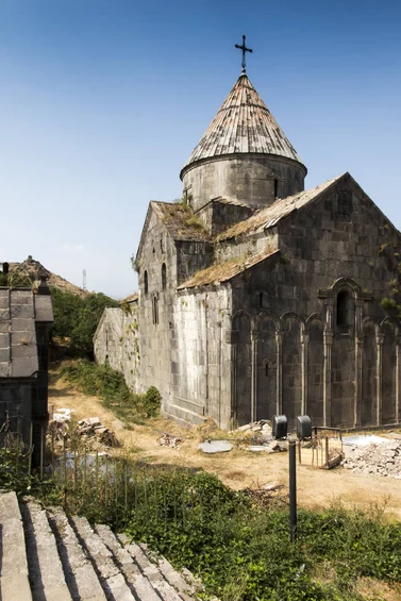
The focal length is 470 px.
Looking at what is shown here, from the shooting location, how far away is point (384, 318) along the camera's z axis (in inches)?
552

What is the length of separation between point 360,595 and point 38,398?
489 cm

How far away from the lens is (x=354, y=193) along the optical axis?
44.3ft

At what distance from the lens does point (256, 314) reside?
12.0 m

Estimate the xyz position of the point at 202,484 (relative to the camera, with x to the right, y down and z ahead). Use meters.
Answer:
(0.03, 2.70, 6.80)

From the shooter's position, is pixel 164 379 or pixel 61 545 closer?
pixel 61 545

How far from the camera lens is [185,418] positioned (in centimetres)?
1339

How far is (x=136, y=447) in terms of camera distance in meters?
11.3

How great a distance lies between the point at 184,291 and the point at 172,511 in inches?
333

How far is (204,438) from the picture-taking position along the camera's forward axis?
11.2 metres

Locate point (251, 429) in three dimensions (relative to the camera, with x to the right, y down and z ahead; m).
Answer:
(1.23, 3.11, 11.23)

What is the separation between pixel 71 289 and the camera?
45969mm

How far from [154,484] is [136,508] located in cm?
58

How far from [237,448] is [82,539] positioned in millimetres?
5964

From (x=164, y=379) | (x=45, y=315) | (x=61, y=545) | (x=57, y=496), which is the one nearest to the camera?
(x=61, y=545)

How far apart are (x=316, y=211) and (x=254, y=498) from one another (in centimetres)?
831

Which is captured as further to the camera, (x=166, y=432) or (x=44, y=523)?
(x=166, y=432)

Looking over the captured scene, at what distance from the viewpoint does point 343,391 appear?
13229 millimetres

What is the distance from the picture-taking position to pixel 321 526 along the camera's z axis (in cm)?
601

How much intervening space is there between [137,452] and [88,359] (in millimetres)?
16520

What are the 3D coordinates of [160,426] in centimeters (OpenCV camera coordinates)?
(-121, 375, 1386)

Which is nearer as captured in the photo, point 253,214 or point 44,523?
point 44,523

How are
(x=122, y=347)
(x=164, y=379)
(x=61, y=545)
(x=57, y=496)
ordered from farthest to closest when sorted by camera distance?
1. (x=122, y=347)
2. (x=164, y=379)
3. (x=57, y=496)
4. (x=61, y=545)
